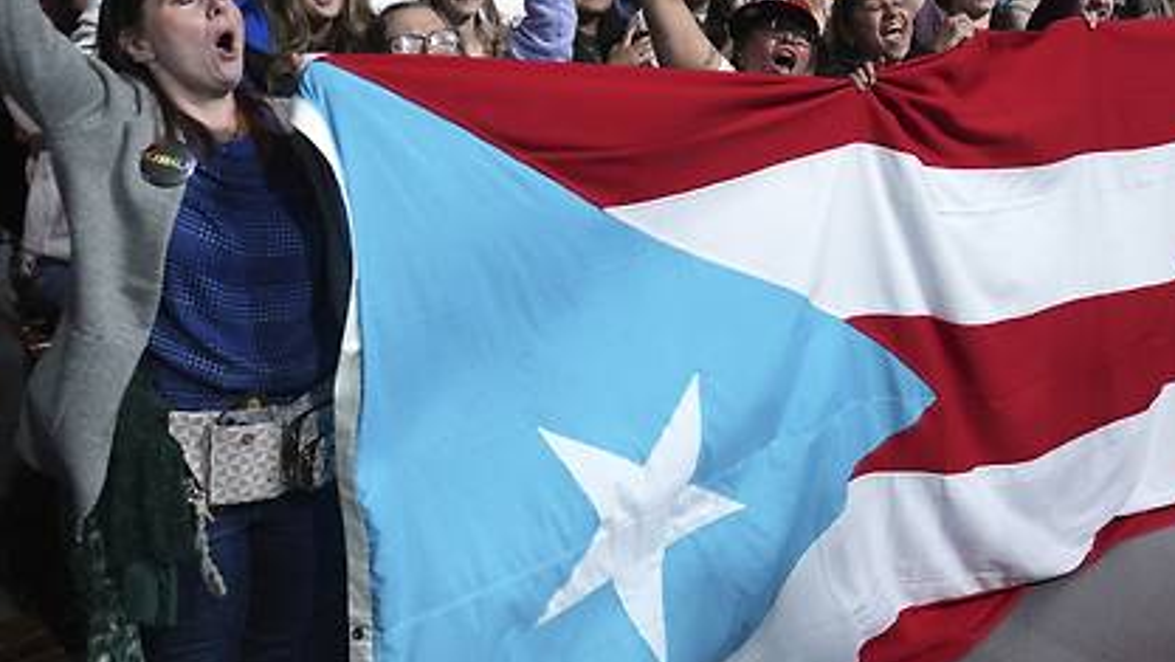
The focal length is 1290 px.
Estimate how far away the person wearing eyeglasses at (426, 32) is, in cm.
269.5
